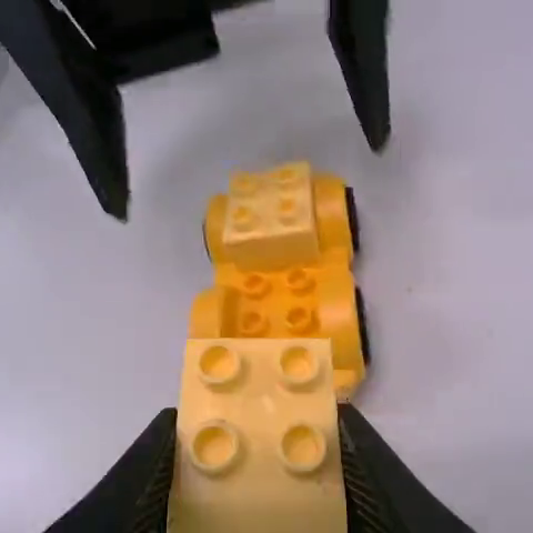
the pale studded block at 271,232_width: 3 centimeters
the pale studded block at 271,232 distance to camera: 15 centimeters
